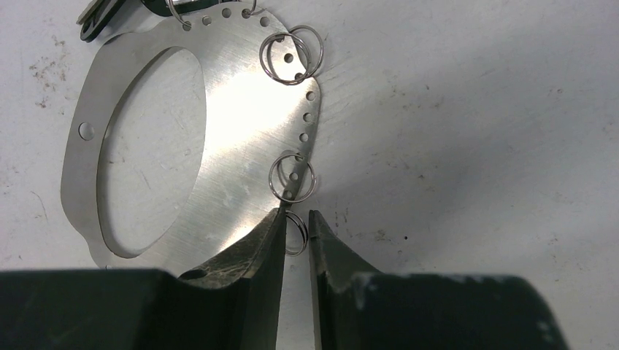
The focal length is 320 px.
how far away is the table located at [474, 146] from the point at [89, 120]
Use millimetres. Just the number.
192
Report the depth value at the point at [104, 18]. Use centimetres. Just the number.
14.7
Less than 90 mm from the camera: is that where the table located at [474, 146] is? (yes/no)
No
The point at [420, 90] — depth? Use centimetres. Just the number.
14.0
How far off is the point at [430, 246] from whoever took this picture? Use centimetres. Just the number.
15.2
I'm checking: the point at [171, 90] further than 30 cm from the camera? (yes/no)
No
